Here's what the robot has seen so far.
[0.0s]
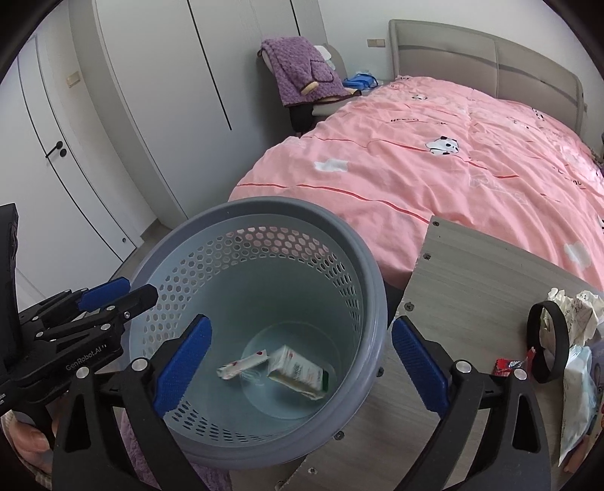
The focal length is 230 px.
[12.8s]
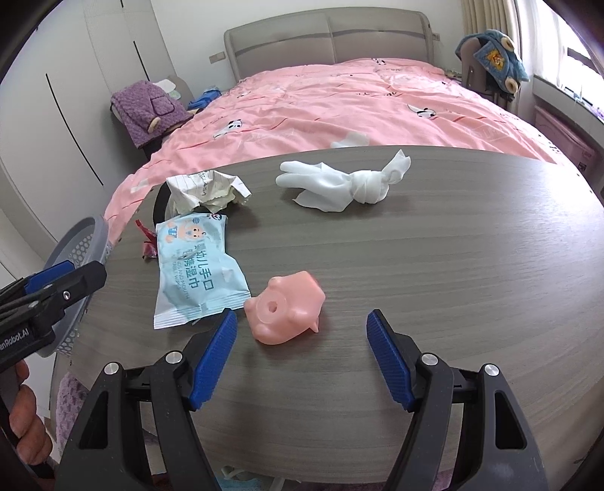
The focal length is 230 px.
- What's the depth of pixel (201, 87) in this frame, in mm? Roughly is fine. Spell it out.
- One thousand eight hundred eight millimetres.
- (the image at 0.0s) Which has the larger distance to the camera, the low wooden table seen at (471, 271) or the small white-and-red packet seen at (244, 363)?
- The small white-and-red packet.
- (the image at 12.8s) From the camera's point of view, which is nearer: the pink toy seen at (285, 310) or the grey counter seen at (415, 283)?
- The pink toy.
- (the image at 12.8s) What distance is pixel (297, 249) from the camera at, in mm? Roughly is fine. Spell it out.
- One hundred seventy-six millimetres.
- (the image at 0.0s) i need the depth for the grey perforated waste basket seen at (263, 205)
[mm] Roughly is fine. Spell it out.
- Two hundred fifty-four millimetres.
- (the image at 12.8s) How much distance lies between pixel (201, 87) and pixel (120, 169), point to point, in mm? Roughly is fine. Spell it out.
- One thousand three hundred twenty-one millimetres.
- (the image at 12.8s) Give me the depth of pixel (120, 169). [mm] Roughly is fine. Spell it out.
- One thousand one hundred eighty-four millimetres.
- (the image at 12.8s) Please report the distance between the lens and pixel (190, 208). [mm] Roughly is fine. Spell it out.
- One hundred eighty-two millimetres.
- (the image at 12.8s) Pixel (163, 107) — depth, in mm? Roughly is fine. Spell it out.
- One thousand ninety-four millimetres.
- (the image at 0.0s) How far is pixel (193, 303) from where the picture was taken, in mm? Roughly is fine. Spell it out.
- Two hundred ninety-two millimetres.
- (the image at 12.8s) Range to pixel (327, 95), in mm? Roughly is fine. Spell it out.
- Six hundred sixty-two millimetres.
